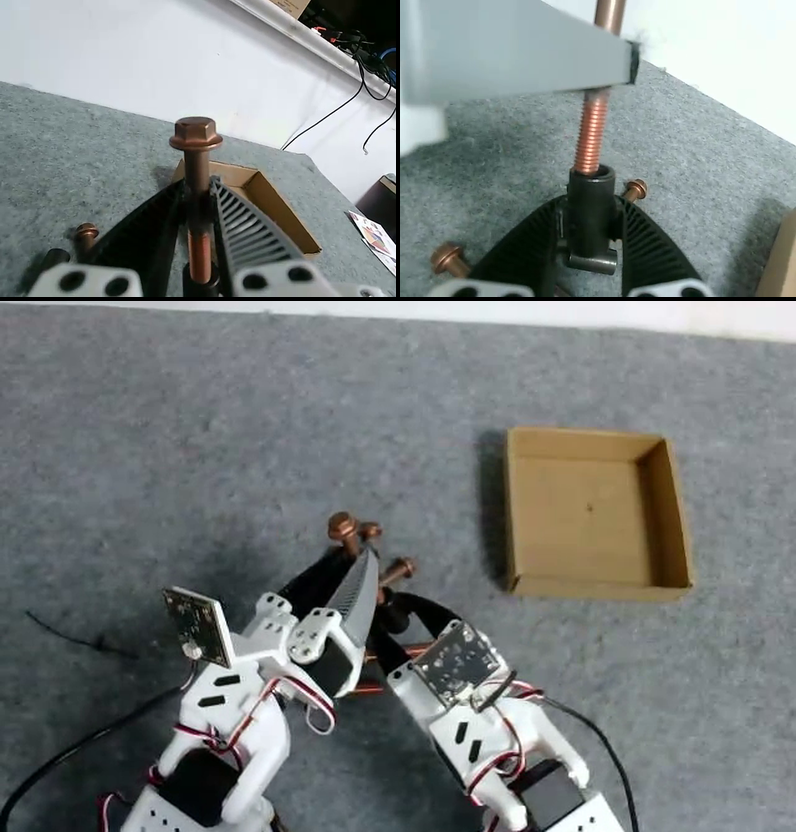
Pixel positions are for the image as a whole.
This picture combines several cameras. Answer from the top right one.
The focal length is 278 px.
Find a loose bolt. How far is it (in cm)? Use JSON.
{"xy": [634, 188], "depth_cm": 25.7}
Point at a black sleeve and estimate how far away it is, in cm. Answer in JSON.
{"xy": [591, 184], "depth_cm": 10.5}
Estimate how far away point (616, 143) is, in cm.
31.5
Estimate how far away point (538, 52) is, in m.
0.062
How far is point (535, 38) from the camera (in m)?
0.061
